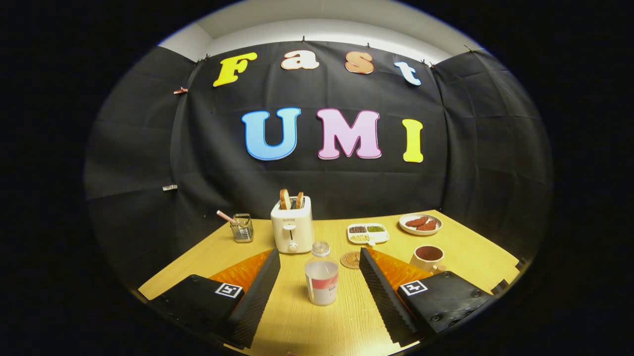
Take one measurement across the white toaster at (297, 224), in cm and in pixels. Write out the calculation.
Physical size ≈ 12.0 cm
Edge pixels: (272, 227), (312, 223)
Size in pixels = √((312 − 272)² + (227 − 223)²) = 40 px
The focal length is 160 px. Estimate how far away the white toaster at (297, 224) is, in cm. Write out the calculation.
Distance from the camera = focal length × physical size ÷ size in pixels = 160 × 12.0 ÷ 40 = 48.0 cm
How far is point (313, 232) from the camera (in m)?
0.515
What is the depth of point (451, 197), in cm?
92.5
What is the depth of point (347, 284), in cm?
32.0
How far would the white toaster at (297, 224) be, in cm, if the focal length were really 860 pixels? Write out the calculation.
Distance from the camera = focal length × physical size ÷ size in pixels = 860 × 12.0 ÷ 40 = 258.0 cm
